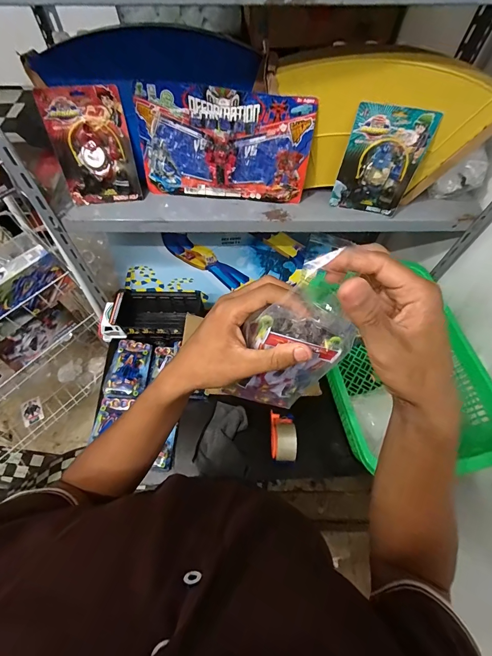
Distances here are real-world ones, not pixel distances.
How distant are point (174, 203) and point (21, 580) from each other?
2.346 ft

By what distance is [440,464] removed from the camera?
271 mm

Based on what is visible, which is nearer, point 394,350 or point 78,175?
point 394,350

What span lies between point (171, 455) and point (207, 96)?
2.687ft

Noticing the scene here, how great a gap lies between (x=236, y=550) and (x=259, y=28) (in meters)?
1.609

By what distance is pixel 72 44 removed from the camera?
55.9 cm

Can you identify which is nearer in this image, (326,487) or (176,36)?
(176,36)

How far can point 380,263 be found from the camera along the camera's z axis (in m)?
0.237

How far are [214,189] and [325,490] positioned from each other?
4.447 feet

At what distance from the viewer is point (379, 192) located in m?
0.683

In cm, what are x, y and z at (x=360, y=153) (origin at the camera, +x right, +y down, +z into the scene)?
(22.9, -34.9, 63.0)

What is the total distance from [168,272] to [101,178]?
392mm

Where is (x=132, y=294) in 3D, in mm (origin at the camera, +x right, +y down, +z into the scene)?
(-336, -98, 929)

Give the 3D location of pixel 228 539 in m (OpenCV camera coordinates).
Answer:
(-0.015, 0.180, 0.269)

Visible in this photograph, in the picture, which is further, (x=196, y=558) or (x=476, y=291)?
(x=476, y=291)

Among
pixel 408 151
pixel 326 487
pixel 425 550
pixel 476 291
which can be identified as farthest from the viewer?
pixel 326 487

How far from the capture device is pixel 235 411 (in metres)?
0.863

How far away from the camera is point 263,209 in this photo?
0.739m

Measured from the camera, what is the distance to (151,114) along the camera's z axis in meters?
0.613

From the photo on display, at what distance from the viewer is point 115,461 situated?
366 millimetres

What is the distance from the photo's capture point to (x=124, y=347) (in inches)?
37.17

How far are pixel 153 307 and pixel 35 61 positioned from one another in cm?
60.0

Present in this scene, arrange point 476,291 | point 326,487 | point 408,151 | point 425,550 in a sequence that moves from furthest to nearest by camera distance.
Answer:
point 326,487 → point 476,291 → point 408,151 → point 425,550
